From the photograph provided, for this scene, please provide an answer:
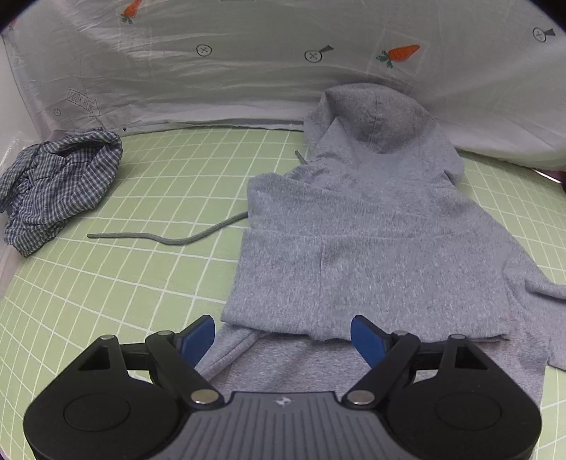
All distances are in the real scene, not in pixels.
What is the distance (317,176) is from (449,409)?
28.9cm

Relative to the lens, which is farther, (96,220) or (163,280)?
(96,220)

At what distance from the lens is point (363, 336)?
0.117 metres

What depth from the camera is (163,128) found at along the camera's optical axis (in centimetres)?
48.0

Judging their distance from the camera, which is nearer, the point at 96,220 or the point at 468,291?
the point at 468,291

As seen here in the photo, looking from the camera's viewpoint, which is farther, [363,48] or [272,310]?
[363,48]

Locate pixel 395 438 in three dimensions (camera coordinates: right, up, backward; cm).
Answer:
(2.5, -4.0, -4.4)

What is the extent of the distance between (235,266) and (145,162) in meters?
0.309

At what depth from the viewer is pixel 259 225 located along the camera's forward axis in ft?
0.852

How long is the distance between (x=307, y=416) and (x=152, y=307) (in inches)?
9.37

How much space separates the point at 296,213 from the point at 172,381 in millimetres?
226

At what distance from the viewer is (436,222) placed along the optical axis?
0.256 meters

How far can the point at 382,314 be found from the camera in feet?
0.697

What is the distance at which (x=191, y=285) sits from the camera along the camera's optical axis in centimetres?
25.8

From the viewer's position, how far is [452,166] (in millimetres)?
297

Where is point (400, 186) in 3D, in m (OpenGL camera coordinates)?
(0.141, 0.083, -0.284)

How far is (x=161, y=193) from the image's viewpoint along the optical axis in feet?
1.158

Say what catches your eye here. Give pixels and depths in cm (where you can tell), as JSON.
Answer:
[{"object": "carrot-print sheet", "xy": [283, 71], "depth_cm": 36.7}, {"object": "green grid mat", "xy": [142, 276], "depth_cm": 26.8}, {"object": "grey hoodie", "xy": [371, 230], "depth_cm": 25.9}, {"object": "crumpled blue checked shirt", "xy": [60, 184]}]
